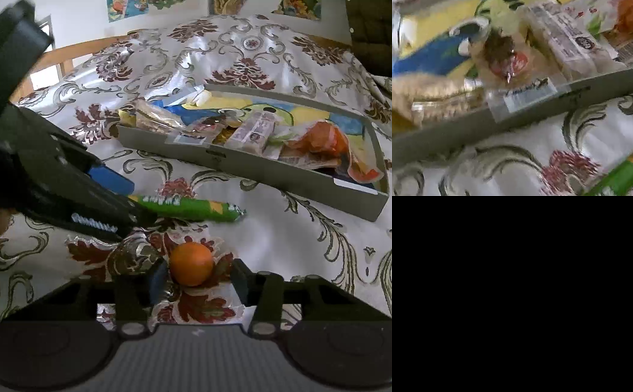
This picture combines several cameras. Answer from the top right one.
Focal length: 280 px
**What's the depth to pixel (530, 71)?
(A) 9.7 cm (B) 20.5 cm (C) 4.6 cm**
B

**Give me the direct distance from the beige wafer-like pack at (405, 92) to pixel (554, 43).
(A) 6.0 cm (B) 12.2 cm**
B

**Depth of pixel (489, 48) from the viewer?
(A) 39.8 cm (B) 15.5 cm (C) 24.8 cm**
C

**Of the two, pixel (407, 70) and the beige wafer-like pack at (405, 92), which one is farther back?
(A) the beige wafer-like pack at (405, 92) (B) pixel (407, 70)**
B

**Work out how far pixel (536, 190) is from the camera's viewpoint.
(A) 35.9 cm (B) 17.1 cm (C) 75.1 cm**
B

